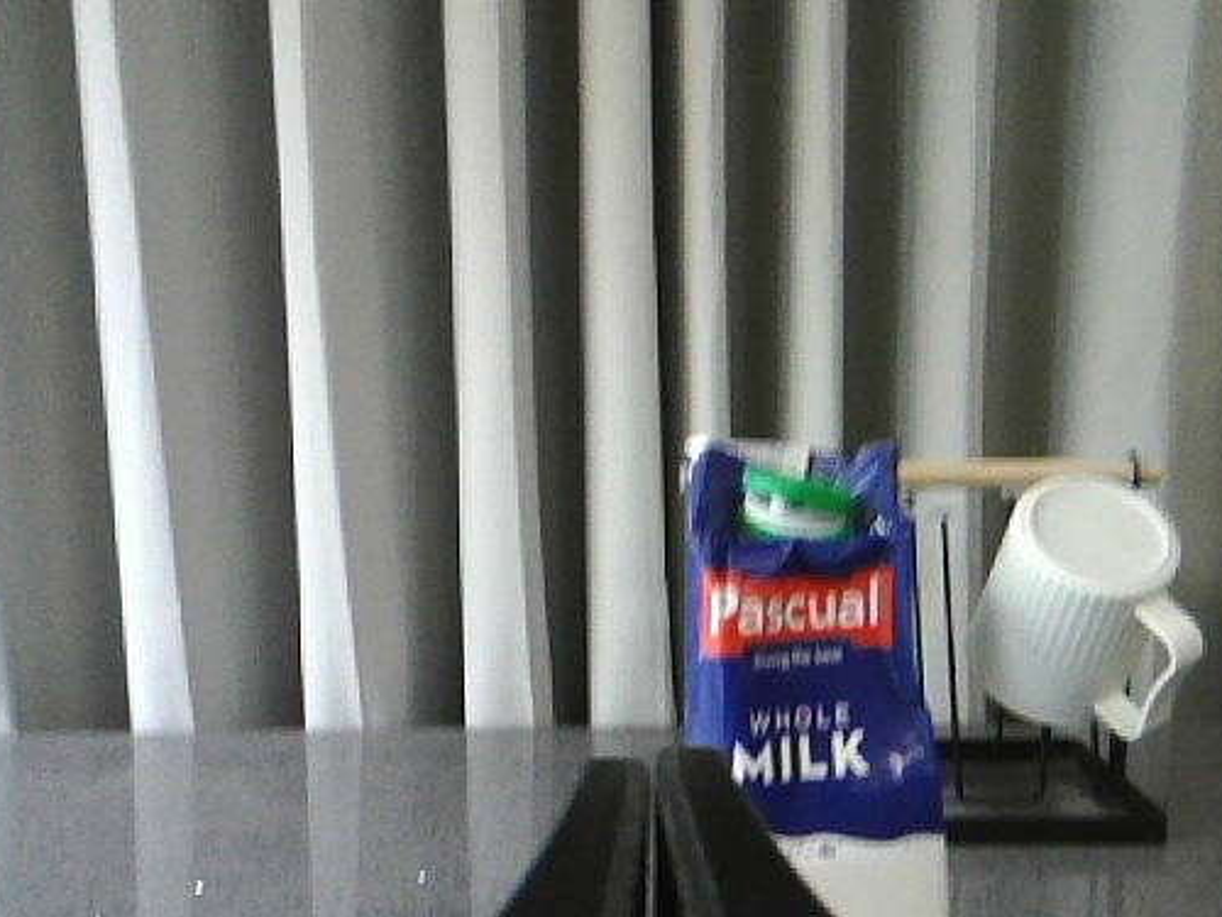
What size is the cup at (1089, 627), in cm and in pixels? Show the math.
True size ≈ 11.7 cm
Edge pixels: (1052, 724), (1140, 495)
Apparent size = sqrt((1140 - 1052)^2 + (724 - 495)^2) = 245 px
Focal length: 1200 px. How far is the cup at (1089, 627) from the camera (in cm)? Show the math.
Distance from the camera = focal length * true size / apparent size = 1200 * 11.7 / 245 = 57.3 cm
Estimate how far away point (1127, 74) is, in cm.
72.3
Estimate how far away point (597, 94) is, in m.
0.73
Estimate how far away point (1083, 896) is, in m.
0.53
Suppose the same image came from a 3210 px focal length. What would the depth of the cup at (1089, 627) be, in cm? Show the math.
Distance from the camera = focal length * true size / apparent size = 3210 * 11.7 / 245 = 153.3 cm
